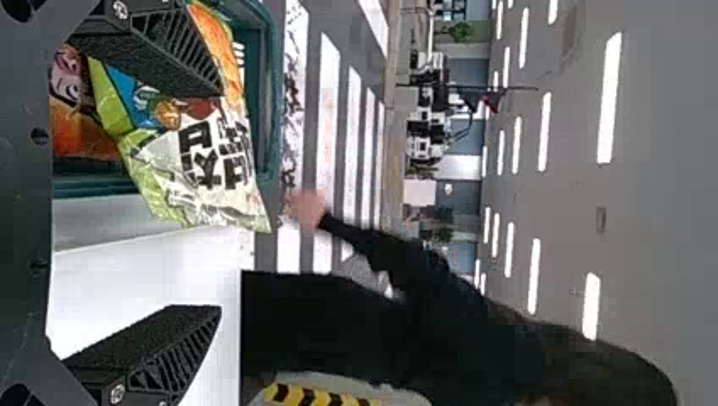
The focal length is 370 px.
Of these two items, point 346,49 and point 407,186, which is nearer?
point 346,49

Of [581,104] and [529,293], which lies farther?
[529,293]

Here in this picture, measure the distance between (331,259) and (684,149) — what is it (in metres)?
3.041

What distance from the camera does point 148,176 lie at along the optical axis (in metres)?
0.294

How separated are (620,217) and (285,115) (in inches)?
122.31

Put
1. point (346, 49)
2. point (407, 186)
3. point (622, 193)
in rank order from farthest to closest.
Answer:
point (407, 186)
point (346, 49)
point (622, 193)

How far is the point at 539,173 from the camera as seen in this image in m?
6.359

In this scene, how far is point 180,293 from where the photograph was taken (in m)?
0.538

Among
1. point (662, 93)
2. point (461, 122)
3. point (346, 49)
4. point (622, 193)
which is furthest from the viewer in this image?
point (461, 122)

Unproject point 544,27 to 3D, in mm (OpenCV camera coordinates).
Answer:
(3444, -3235, 6775)

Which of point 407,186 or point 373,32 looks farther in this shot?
point 407,186

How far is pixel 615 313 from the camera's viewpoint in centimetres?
331.2

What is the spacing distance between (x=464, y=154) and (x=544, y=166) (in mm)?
8080

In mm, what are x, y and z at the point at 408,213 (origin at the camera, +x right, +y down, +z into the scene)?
(1316, 337, 9753)

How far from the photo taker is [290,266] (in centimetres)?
284.1

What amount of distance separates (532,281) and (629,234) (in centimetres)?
321.0

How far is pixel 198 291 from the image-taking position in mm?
579

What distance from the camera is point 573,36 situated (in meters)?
4.985

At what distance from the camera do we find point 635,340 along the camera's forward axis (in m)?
2.950

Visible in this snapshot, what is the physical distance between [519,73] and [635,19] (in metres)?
5.372

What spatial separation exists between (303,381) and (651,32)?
12.839 feet

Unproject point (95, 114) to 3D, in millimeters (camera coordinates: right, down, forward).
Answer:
(-213, -70, 293)

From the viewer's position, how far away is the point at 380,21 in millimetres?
5684
